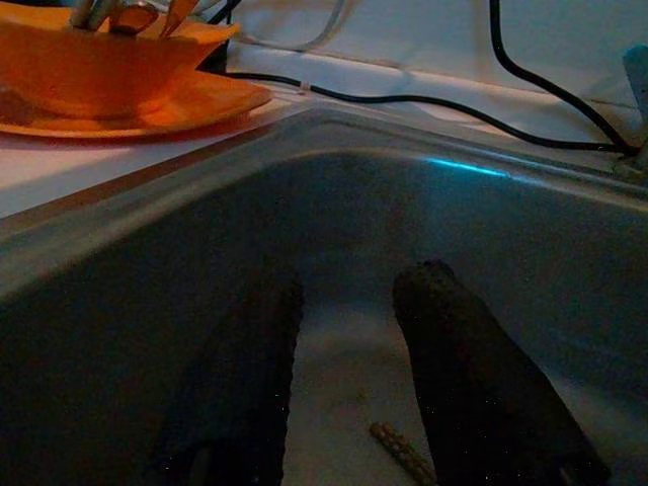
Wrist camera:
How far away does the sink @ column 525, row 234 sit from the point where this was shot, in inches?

11.1 in

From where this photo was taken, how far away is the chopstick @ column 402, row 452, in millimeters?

275 mm

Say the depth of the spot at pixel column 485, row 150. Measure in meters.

0.296 m

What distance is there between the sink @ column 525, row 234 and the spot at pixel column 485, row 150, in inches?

2.7 in

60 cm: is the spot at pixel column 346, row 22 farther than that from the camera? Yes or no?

No

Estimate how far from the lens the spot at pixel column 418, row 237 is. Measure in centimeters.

31.0 cm

